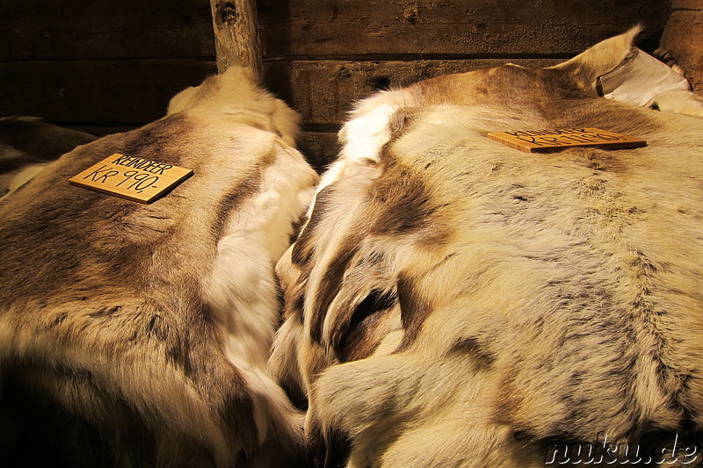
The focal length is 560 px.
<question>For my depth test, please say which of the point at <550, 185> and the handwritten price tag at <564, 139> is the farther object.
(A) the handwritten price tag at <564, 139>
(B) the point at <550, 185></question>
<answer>A</answer>
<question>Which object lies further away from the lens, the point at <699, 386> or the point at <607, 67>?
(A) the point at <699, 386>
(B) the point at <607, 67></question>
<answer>B</answer>
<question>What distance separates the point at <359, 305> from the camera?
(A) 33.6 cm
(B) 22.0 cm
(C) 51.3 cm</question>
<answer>C</answer>
